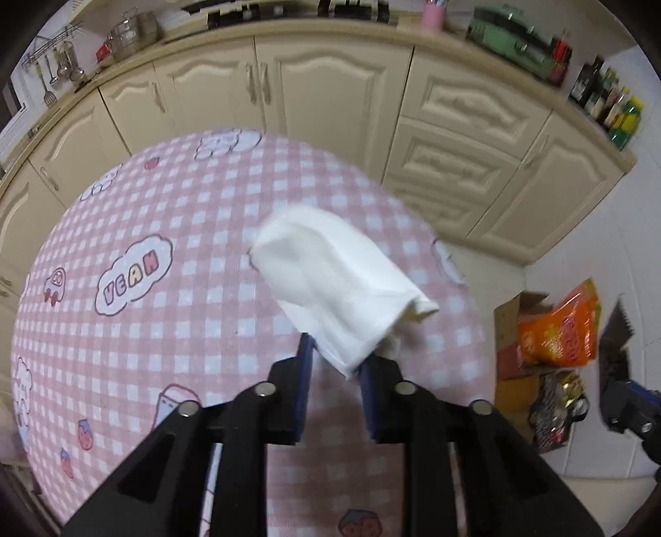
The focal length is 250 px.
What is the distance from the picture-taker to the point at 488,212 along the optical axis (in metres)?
0.79

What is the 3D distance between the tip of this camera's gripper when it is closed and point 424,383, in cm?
6.8

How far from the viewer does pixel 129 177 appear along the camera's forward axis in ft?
0.72

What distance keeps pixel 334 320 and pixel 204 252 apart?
125mm

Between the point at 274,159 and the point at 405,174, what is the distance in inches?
26.01

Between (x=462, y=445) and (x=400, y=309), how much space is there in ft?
0.19

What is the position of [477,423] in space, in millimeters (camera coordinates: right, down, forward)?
(43, 44, 58)

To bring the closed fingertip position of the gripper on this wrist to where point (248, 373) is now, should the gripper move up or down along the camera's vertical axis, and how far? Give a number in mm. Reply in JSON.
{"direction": "down", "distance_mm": 25}

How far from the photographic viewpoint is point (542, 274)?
859mm

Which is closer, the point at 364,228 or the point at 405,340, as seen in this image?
the point at 405,340

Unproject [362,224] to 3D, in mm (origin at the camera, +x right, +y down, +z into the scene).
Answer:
(23, -40, 192)

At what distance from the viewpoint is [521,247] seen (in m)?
0.89

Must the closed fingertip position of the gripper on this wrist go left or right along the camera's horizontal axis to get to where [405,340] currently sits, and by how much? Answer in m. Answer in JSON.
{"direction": "right", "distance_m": 0.047}

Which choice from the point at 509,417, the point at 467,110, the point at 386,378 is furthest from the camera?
the point at 509,417

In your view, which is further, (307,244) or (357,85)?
(357,85)

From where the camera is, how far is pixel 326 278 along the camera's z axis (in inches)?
4.60

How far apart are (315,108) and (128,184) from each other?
58.2cm

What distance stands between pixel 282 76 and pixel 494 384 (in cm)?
127.9

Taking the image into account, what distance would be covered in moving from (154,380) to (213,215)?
0.457 ft

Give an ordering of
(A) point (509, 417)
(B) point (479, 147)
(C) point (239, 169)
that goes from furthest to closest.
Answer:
(A) point (509, 417), (B) point (479, 147), (C) point (239, 169)

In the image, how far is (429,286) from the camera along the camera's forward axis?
0.17 m

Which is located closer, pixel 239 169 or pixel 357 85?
pixel 239 169

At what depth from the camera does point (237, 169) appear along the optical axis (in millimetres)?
217

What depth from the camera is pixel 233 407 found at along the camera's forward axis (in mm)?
67

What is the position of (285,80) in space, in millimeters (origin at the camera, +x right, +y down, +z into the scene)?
(-131, -541, 539)

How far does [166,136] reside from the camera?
2.481 feet

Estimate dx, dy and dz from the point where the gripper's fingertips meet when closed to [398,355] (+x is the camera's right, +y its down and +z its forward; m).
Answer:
(0.042, 0.015, 0.021)
